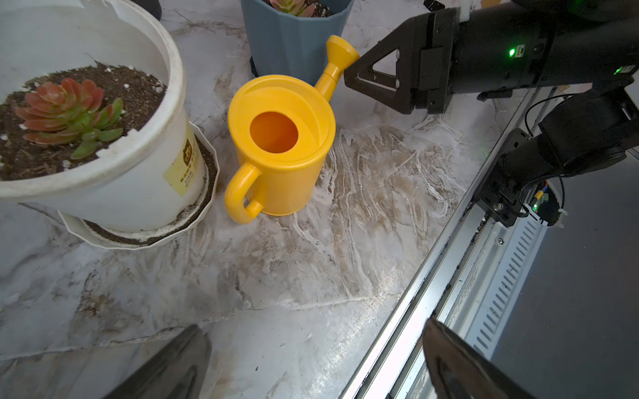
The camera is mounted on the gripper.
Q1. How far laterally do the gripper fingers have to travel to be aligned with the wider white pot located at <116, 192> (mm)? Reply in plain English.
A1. Lining my fingers up with the wider white pot located at <116, 192> takes a sideways move of 143 mm left.

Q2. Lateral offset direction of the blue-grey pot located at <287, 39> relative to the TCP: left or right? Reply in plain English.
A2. The side of the gripper that the blue-grey pot located at <287, 39> is on is the left.

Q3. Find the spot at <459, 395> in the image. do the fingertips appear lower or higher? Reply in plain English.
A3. In the image, the fingertips appear higher than the spot at <459, 395>.

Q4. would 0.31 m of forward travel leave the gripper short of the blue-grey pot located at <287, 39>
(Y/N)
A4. N.

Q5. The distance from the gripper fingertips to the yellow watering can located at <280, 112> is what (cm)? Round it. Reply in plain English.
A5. The distance separating the yellow watering can located at <280, 112> from the fingertips is 17 cm.

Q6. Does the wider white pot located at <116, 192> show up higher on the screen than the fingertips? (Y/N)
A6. Y.

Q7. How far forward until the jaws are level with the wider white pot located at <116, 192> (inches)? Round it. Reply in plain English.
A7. Projected onto the approach axis, the distance from the fingertips to the wider white pot located at <116, 192> comes to 3 in.

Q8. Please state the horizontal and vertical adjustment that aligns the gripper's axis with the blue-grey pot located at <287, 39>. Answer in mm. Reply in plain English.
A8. The sideways and vertical offset from the gripper's axis to the blue-grey pot located at <287, 39> is 31 mm left and 133 mm up.

